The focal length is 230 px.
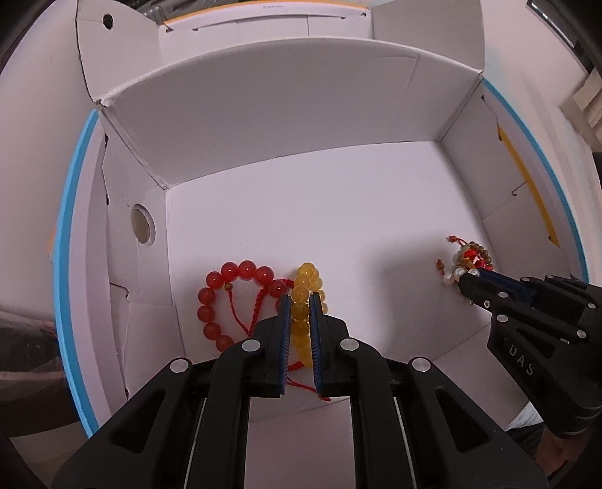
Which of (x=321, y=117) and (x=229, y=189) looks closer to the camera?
(x=321, y=117)

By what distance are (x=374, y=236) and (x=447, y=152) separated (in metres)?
0.167

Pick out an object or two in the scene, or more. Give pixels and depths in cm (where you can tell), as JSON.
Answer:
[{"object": "yellow bead bracelet", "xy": [307, 285]}, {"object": "red bead bracelet", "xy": [232, 285]}, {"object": "white cardboard box", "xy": [301, 194], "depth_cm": 20.1}]

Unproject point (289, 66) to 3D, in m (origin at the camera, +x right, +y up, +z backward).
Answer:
(-0.007, 0.121, -0.120)

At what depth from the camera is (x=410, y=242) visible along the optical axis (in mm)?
192

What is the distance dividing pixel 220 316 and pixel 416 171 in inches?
9.24

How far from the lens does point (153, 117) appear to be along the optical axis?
0.395 feet

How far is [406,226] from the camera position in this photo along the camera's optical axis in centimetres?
19.7

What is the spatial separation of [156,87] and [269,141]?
4.31 inches

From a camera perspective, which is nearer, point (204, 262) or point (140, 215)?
point (140, 215)

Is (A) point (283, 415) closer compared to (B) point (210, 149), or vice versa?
(A) point (283, 415)

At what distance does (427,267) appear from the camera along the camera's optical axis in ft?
0.611

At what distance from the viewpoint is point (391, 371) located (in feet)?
0.213

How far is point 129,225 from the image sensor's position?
0.127 meters

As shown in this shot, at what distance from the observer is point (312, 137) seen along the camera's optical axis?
0.643 feet

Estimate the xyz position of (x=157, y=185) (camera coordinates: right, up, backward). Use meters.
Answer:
(-0.133, 0.058, -0.183)

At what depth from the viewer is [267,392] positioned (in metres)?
0.061
